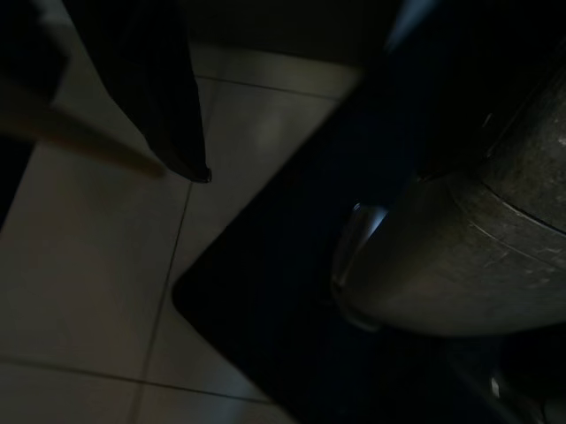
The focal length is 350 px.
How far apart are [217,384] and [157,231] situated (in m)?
0.280

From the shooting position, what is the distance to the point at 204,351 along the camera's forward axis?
57.6 cm

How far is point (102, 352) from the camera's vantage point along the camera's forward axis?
1.869 ft

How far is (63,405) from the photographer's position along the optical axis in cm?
54.6

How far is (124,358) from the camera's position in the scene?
1.863 feet

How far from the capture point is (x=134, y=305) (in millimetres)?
591

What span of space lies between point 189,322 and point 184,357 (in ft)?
0.180

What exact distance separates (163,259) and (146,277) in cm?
4.2

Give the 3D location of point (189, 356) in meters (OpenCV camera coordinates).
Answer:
(-0.154, 0.228, 0.574)

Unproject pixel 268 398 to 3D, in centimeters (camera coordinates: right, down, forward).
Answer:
(-2.4, 29.1, 56.0)

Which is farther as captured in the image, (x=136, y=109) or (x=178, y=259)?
(x=178, y=259)

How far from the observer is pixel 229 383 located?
55.9cm

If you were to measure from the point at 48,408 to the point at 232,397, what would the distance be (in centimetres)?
28.7

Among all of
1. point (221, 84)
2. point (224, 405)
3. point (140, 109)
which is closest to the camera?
point (140, 109)

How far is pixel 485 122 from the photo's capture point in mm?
82

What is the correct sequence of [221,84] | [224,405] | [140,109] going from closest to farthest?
[140,109] → [224,405] → [221,84]

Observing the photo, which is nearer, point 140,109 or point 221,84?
point 140,109

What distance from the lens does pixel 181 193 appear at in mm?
655

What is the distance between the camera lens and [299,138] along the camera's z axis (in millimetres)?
710

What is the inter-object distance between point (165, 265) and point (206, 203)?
0.133m

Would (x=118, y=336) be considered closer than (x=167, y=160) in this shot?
No

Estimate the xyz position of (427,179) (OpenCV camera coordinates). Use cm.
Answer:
(4.4, -1.2, 10.6)

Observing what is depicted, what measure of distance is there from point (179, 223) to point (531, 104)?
608 millimetres
